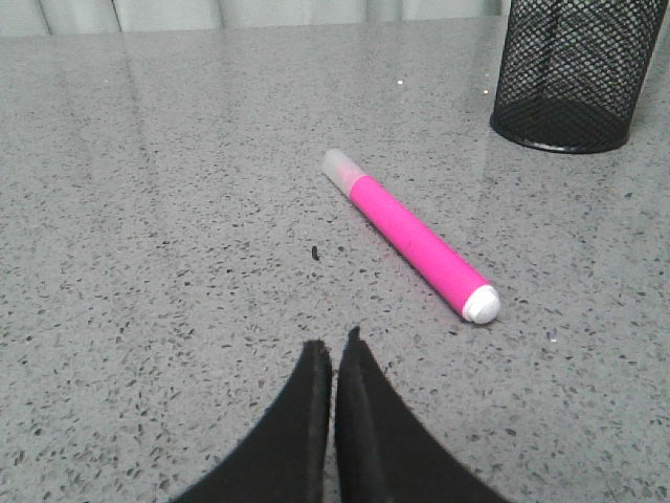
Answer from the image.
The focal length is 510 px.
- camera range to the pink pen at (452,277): 192 millimeters
